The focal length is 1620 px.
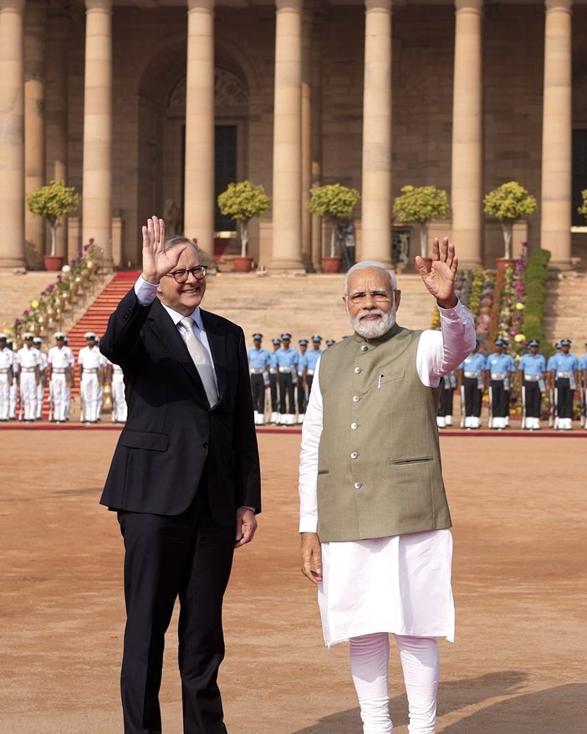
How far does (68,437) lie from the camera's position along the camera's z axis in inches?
1171

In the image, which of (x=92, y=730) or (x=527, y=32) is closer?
(x=92, y=730)

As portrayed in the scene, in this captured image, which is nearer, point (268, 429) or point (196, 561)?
point (196, 561)

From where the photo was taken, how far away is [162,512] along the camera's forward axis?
7.13 metres

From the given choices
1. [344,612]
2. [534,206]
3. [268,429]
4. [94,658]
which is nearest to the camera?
[344,612]

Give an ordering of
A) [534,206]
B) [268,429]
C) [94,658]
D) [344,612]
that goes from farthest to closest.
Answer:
[534,206] > [268,429] > [94,658] > [344,612]

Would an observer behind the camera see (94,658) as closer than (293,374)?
Yes

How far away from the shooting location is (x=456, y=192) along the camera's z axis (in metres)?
50.4

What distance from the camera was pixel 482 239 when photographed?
52.9 meters

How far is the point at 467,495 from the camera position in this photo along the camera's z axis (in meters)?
19.0

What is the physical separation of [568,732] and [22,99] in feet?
150

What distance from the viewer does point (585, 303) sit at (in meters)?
44.9

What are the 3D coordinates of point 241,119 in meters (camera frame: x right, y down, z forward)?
(-1.87, -8.83, 57.94)

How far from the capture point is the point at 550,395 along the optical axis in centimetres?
3530

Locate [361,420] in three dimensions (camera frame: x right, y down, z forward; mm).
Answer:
(305, 241, 7223)

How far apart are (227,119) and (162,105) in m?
2.61

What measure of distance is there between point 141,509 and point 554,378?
1110 inches

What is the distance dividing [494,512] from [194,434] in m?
10.4

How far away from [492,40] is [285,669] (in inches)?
1902

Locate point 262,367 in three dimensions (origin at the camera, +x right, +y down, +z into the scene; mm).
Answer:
(-671, 10, 35539)

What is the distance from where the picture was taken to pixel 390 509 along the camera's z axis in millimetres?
7039

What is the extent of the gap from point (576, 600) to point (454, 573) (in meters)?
1.52

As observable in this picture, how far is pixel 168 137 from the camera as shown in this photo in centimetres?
5928
